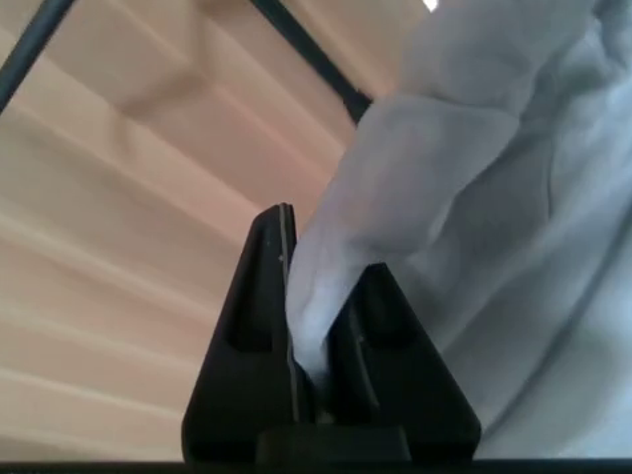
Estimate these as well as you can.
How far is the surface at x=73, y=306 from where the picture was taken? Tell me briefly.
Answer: Approximately 28.5 in.
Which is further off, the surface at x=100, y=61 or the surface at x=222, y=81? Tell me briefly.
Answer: The surface at x=222, y=81, by depth.
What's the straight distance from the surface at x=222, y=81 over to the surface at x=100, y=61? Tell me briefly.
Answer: Close to 6.4 in.
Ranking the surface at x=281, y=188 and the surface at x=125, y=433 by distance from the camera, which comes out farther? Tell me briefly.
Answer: The surface at x=125, y=433.
